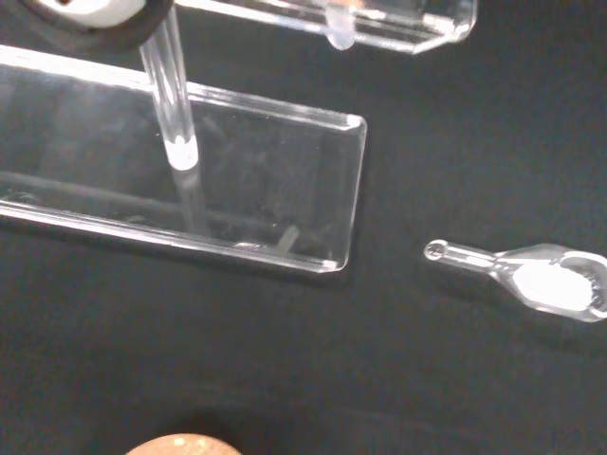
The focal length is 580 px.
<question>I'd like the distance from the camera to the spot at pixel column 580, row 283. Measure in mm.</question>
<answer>322 millimeters</answer>
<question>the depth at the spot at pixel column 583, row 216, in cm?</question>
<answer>34.5 centimeters</answer>
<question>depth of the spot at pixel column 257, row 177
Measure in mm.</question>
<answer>330 millimeters</answer>
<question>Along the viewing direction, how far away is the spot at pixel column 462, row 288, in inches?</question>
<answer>12.7 inches</answer>
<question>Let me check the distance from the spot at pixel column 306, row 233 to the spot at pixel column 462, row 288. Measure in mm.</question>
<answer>91 millimeters</answer>
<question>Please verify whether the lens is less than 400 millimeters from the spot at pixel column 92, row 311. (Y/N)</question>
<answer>Y</answer>
